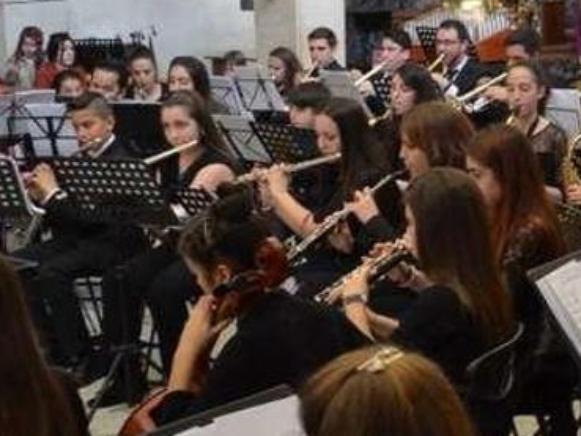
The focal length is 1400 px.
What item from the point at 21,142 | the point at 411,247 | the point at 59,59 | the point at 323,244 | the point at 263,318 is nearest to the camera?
the point at 263,318

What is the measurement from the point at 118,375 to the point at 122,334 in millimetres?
200

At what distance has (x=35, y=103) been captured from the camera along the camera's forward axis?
9341 mm

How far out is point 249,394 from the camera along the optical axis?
11.8 ft

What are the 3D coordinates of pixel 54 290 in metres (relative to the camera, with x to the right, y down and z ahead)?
(-1.17, 0.36, 6.97)

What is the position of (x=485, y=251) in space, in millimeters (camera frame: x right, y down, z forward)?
(574, 97, 4096)

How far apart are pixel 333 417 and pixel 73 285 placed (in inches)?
203

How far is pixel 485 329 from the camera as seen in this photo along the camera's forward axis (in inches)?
161

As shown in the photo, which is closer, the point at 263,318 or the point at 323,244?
the point at 263,318

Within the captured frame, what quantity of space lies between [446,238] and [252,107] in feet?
19.8

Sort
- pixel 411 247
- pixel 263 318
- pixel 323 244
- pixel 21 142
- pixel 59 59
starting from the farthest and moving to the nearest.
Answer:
pixel 59 59, pixel 21 142, pixel 323 244, pixel 411 247, pixel 263 318

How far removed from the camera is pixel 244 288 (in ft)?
12.1

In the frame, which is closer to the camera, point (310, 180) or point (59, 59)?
point (310, 180)

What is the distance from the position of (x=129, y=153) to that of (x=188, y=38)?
8.96 meters

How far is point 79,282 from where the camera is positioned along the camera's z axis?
748 cm

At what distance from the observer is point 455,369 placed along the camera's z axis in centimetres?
403

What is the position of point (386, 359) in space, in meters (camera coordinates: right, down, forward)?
(0.14, 0.21, 2.08)

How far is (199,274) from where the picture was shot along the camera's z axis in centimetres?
391

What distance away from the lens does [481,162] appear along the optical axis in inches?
189

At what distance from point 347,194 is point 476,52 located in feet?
25.5

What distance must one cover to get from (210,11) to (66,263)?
987cm

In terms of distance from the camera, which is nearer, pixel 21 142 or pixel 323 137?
pixel 323 137

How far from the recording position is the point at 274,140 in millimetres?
7369
